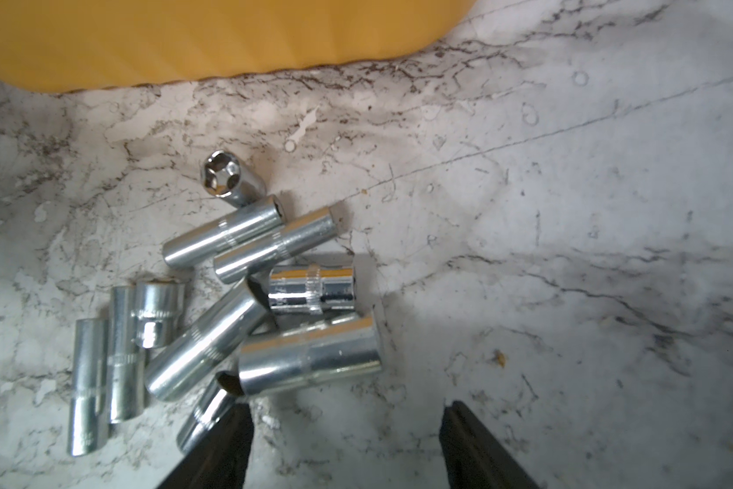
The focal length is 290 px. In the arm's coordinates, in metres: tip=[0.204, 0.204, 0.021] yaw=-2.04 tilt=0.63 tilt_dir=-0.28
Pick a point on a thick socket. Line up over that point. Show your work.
Thick socket: at (311, 360)
Where the gripper would land: (354, 410)
Gap right in the picture ≈ -0.012 m
Gap up in the picture ≈ 0.020 m
Picture right, in the arm's axes = (cos(yaw), sin(yaw)) = (cos(-2.04), sin(-2.04)) = (-0.452, -0.892)
Picture up, in the arm's axes = (-sin(yaw), cos(yaw)) = (0.892, -0.452)
Move = gap right × picture right + gap up × picture up = -0.012 × (-0.452, -0.892) + 0.020 × (0.892, -0.452) = (0.023, 0.002) m
Target = tip + move = (0.204, 0.204) + (0.023, 0.002) = (0.227, 0.206) m
Length of the move = √(0.023² + 0.002²) = 0.023 m
Lined up before moving (within 0.02 m)? 0.023 ≥ 0.02, so no
